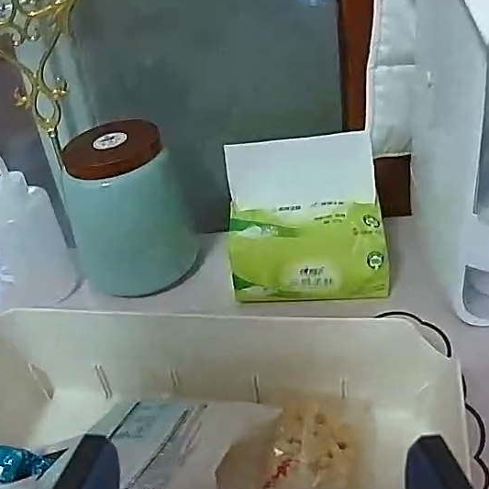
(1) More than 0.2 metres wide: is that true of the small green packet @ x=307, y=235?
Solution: No.
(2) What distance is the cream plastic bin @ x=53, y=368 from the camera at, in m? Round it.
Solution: Somewhere near 0.41 metres.
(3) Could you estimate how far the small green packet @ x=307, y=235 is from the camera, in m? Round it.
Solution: Maybe 0.45 metres.
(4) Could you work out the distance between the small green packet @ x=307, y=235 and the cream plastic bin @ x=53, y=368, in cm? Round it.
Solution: Somewhere around 23 centimetres.
